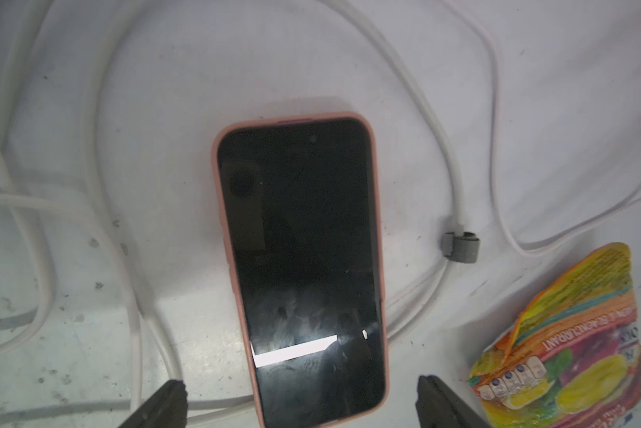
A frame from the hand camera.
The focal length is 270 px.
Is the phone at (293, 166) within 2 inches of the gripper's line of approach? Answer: no
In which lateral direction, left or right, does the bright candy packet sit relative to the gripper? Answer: right
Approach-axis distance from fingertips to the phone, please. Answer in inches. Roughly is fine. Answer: 2 inches
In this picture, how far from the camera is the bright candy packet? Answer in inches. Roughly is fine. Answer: 6 inches
